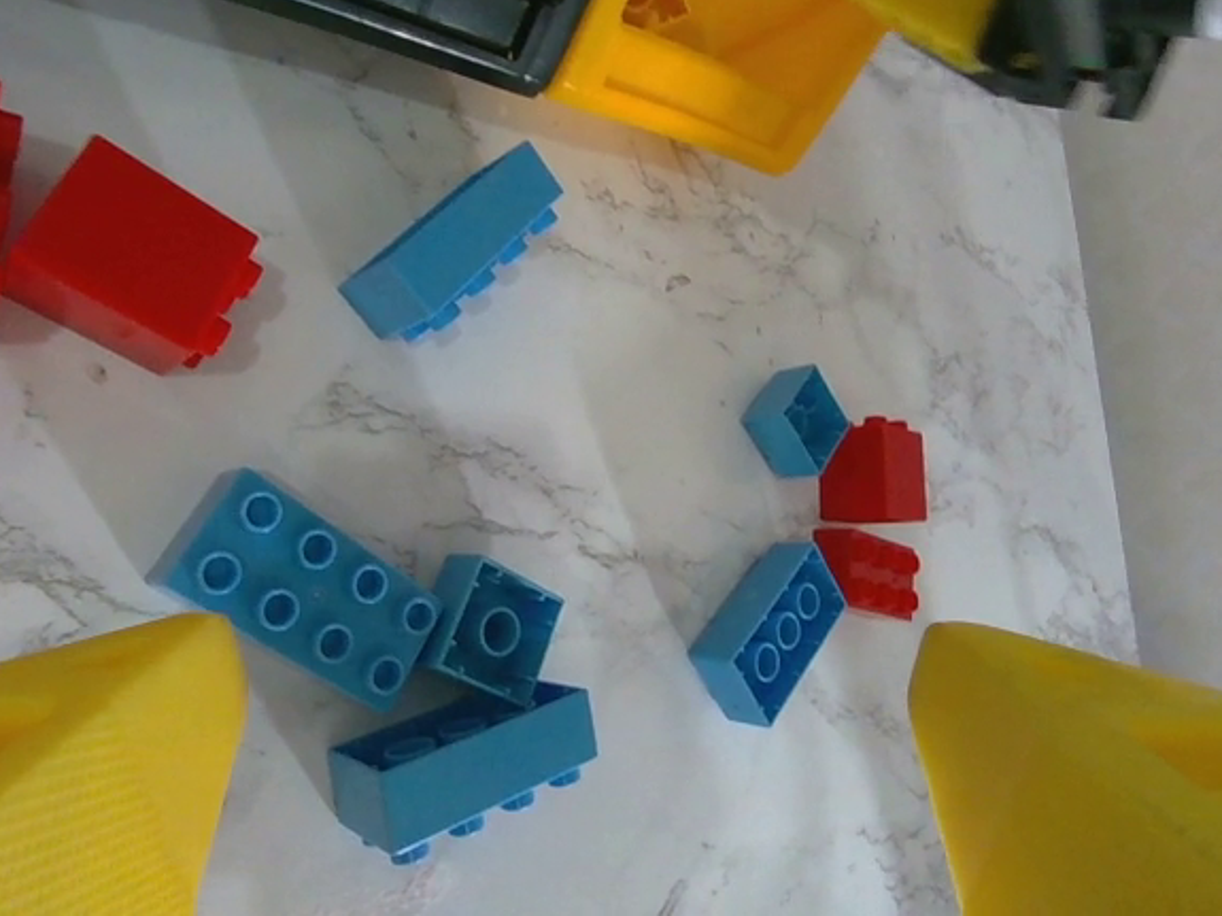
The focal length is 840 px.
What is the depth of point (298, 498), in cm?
21.8
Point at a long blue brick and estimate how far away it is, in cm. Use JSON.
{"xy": [447, 258], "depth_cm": 22.0}
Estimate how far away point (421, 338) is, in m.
0.248
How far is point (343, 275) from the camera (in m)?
0.235
